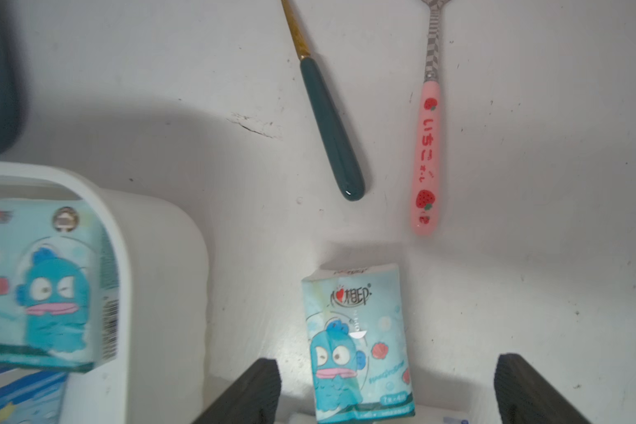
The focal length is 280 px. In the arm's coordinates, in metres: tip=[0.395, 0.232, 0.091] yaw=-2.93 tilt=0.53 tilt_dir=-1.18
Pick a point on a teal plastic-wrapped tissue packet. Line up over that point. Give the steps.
Teal plastic-wrapped tissue packet: pixel (356, 347)
Spot straight below the gripper: (380, 314)
Gap right in the image ≈ -0.013 m
Gap up in the image ≈ -0.017 m
Image right, in the arm's axes = (cos(yaw), sin(yaw)) = (cos(-2.93), sin(-2.93)) = (-0.978, -0.210)
Image up, in the arm's axes = (-sin(yaw), cos(yaw)) = (0.210, -0.978)
Move = gap right * image right + gap up * image up = -0.013 * (-0.978, -0.210) + (-0.017) * (0.210, -0.978) = (0.009, 0.019) m
Target = tip + move = (0.395, 0.232) + (0.009, 0.019) = (0.404, 0.251) m
Distance to move = sqrt(0.009^2 + 0.019^2) = 0.021 m
Already lined up (within 0.02 m)? 0.021 >= 0.02, so no
